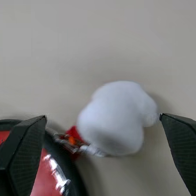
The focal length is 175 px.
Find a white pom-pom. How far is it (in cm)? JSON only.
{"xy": [116, 118], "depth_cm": 12.7}
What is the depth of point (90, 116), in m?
0.14
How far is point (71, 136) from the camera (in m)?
0.16
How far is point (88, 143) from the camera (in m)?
0.15
